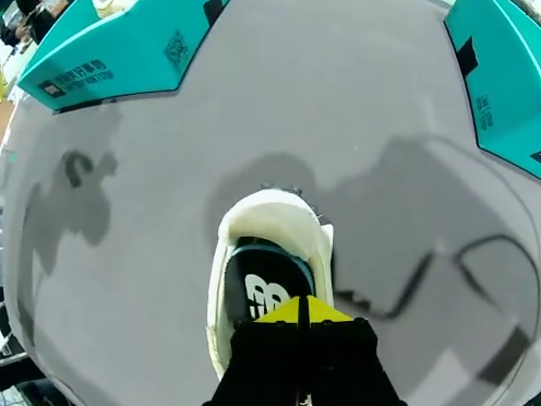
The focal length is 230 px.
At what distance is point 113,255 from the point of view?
23.2 cm

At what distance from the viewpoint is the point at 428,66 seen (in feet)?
0.750

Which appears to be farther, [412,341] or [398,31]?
[398,31]

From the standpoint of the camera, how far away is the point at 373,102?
0.227 metres

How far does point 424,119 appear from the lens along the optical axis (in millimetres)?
218

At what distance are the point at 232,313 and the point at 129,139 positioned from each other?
0.826 feet

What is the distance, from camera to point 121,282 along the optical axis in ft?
0.742

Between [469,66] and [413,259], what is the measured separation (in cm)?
30.3

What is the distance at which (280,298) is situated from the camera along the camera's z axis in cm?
13.5

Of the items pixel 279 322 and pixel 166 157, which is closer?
pixel 279 322

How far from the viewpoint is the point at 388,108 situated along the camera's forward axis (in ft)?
0.736

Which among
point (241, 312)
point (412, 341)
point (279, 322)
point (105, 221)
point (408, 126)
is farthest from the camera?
point (105, 221)

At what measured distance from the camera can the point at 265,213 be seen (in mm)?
116

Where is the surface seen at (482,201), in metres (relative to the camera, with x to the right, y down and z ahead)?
(0.256, -0.006, 0.194)

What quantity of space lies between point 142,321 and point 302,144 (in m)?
0.270

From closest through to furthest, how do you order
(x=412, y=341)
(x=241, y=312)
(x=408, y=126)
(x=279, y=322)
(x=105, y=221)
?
(x=279, y=322) → (x=241, y=312) → (x=412, y=341) → (x=408, y=126) → (x=105, y=221)

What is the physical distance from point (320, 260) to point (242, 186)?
12.9 centimetres

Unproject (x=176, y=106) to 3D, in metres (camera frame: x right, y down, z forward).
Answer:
(-0.120, -0.119, 0.253)

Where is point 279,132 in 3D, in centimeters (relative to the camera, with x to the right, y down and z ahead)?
(0.8, -7.3, 23.2)

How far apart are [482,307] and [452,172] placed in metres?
0.178

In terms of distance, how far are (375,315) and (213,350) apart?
160 millimetres

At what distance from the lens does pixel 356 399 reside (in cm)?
4.3
